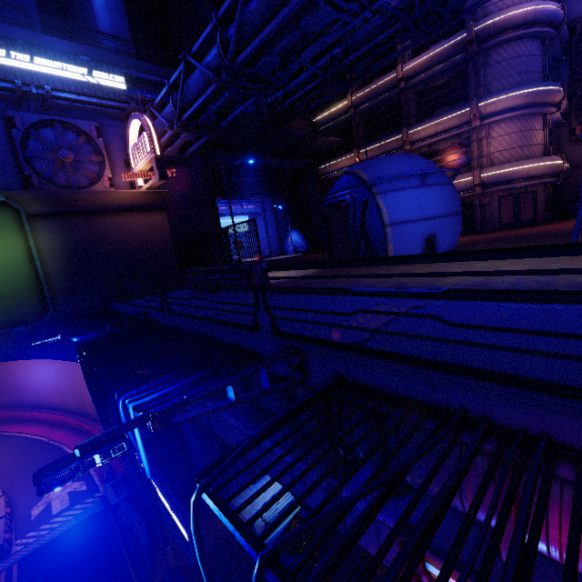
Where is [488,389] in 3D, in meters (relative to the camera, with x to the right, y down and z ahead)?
(1.85, 0.92, 2.72)

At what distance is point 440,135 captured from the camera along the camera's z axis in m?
22.6

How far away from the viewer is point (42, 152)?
607 inches

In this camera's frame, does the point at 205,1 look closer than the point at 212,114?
No

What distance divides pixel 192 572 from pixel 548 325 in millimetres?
16709

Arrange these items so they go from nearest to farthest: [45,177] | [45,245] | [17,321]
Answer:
[17,321] → [45,245] → [45,177]

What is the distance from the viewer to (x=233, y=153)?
2403cm

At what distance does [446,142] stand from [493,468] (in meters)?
26.8

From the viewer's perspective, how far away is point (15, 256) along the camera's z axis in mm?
12695

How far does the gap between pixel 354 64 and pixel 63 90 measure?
52.5 ft

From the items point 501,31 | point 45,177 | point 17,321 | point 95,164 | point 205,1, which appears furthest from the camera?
point 205,1

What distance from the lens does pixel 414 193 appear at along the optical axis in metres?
13.1

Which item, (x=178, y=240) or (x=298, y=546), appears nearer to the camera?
(x=298, y=546)

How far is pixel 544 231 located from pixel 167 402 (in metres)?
20.8

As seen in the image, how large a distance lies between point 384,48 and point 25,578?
110 feet

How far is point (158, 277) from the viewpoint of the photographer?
684 inches

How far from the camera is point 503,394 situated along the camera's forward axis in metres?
2.64

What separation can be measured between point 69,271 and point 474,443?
17575mm

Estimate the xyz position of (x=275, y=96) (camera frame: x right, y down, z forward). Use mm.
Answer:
(-1037, -13417, 20109)

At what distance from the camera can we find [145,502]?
1672 cm

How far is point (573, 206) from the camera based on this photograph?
2366 centimetres

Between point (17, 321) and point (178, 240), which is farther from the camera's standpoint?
point (178, 240)

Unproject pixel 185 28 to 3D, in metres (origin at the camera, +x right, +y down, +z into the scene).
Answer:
(-10.56, -26.16, 29.02)
